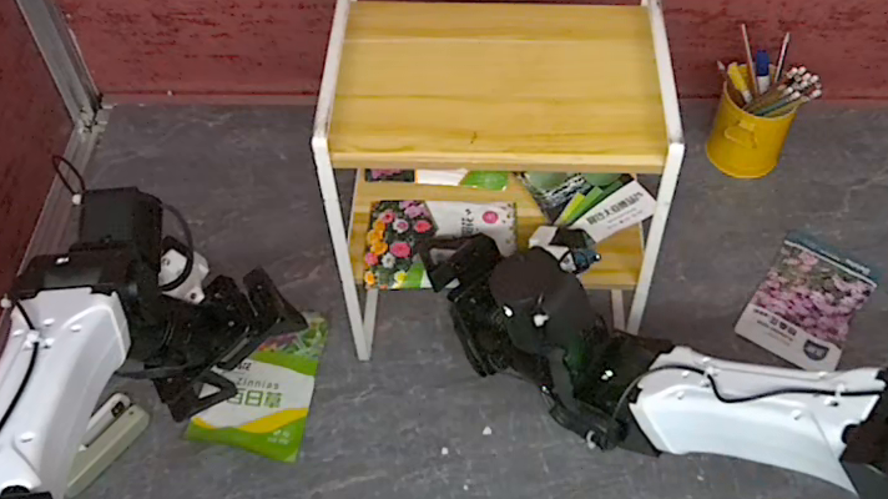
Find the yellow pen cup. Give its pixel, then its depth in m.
(751, 132), 1.088 m
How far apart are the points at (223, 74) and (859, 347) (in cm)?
87.4
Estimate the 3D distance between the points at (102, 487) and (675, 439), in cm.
58.5
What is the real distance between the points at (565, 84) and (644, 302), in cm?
23.5
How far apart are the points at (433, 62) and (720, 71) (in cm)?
44.1
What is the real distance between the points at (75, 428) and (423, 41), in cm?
44.0
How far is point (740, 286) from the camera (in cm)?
105.6
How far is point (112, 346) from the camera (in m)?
0.589
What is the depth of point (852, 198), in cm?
113.8
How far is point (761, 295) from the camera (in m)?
1.039
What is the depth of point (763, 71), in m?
1.112
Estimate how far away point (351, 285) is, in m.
0.864
